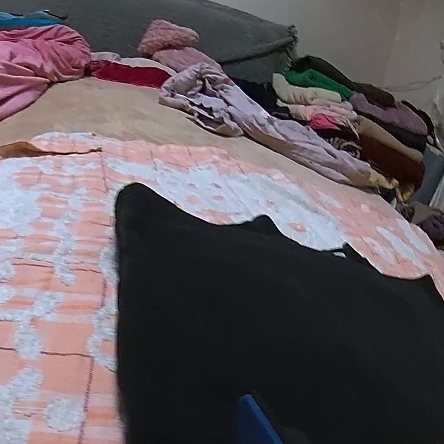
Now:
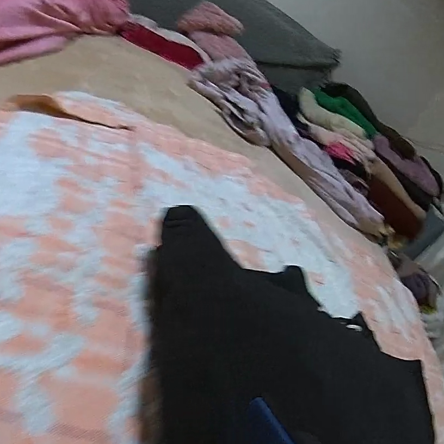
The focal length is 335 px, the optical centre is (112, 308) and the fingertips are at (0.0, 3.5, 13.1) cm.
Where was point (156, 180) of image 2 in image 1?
[124, 182]
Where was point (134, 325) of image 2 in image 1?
[105, 279]
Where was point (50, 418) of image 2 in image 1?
[39, 346]
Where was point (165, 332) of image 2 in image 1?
[129, 281]
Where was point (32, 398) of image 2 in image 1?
[25, 335]
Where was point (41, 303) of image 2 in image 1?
[29, 276]
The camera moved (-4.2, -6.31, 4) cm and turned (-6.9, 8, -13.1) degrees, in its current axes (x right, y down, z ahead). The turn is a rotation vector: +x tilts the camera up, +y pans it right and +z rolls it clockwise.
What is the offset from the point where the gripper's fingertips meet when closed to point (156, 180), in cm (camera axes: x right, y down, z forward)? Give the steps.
Match in image 1: (124, 182)
Lens distortion: small
With the camera's turn undone = (124, 182) rotated by (6.9, -8, 13.1) degrees = (111, 135)
Shift in x = 111 - 156 = -45 px
Pixels from centre = 111 - 112 = -1 px
Depth = (focal length * move right - pixels from centre * move ahead) / shift = (335 * (-4.2) - (-1) * 4) / (-45) = (-1407 - (-4)) / (-45) = -1403 / (-45) = 31.2 cm
Right of the camera ≈ 4.3 cm
Down from the camera ≈ -12.7 cm
Offset = (right, down, depth) - fingertips = (4.3, -12.7, 31.2) - (0.0, 3.5, 13.1) = (4.3, -16.2, 18.1) cm
If I closed now, would that point be between the fingertips? no
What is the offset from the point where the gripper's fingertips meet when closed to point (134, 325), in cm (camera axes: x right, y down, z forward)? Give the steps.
Match in image 1: (105, 279)
Lens distortion: small
With the camera's turn undone = (105, 279) rotated by (6.9, -8, 13.1) degrees = (69, 231)
Shift in y = 231 - 325 = -94 px
Pixels from centre = 231 - 308 = -77 px
Depth = (focal length * move down - pixels from centre * move ahead) / shift = (335 * (-6.31) - (-77) * 4) / (-94) = (-2113.85 - (-308)) / (-94) = -1805.85 / (-94) = 19.2 cm
Right of the camera = (x - centre x) * depth / focal length = (134 - 112) * 19.2 / 335 = 1.3 cm
Down from the camera = (y - centre y) * depth / focal length = (325 - 308) * 19.2 / 335 = 1.0 cm
Offset = (right, down, depth) - fingertips = (1.3, 1.0, 19.2) - (0.0, 3.5, 13.1) = (1.3, -2.5, 6.1) cm
If I closed now, would that point be between the fingertips? no
